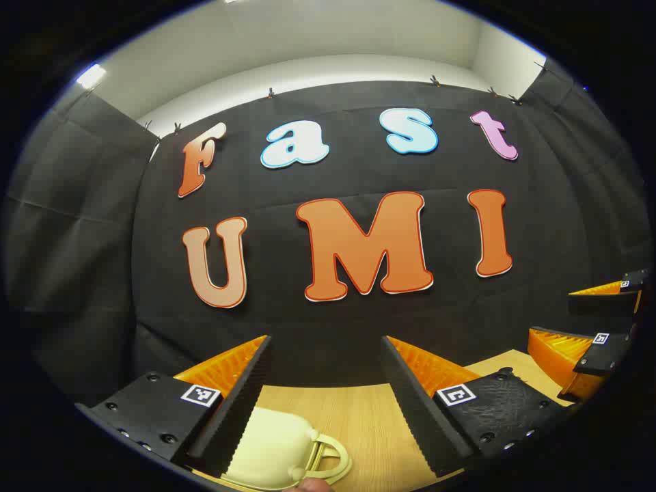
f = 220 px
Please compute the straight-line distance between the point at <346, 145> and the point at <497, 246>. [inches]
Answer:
25.4
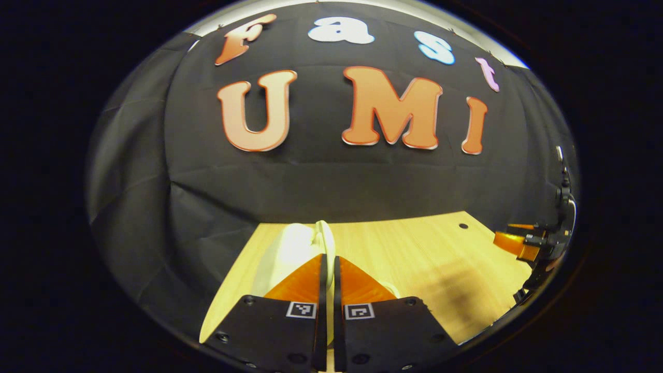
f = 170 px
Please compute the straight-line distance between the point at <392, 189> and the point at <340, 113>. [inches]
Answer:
15.7
